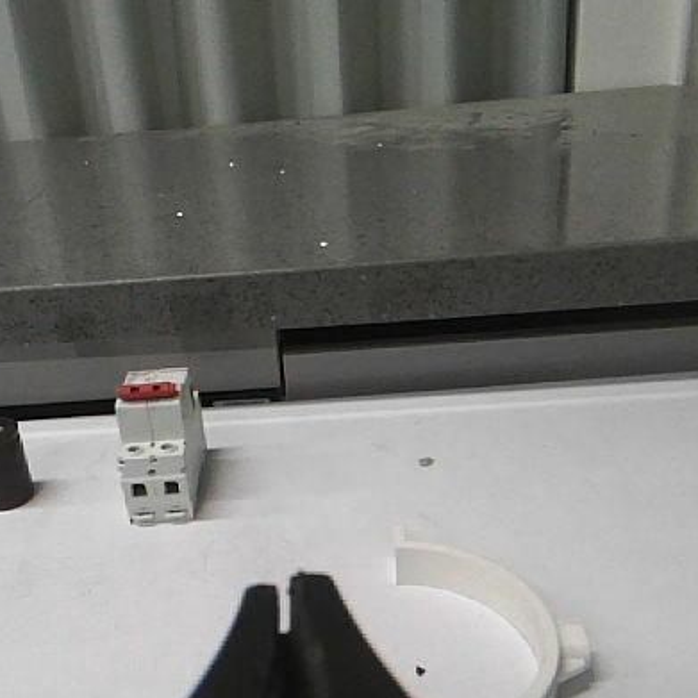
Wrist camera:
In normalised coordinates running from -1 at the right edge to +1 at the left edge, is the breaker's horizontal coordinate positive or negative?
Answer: positive
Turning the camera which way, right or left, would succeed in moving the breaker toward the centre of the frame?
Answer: left
